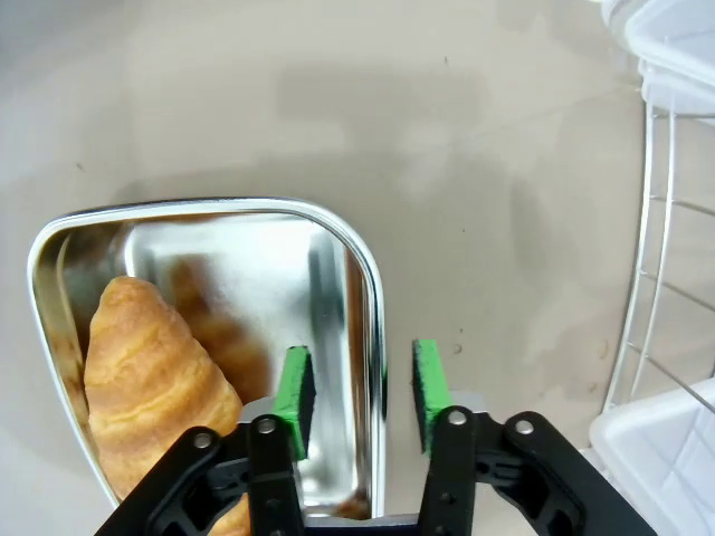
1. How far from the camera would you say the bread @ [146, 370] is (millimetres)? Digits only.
131
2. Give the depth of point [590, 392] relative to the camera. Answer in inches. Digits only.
7.3
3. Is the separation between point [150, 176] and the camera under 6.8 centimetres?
No
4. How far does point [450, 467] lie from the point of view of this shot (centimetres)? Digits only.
8.5
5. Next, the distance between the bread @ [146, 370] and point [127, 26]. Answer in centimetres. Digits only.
14.5
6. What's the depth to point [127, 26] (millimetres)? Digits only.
133
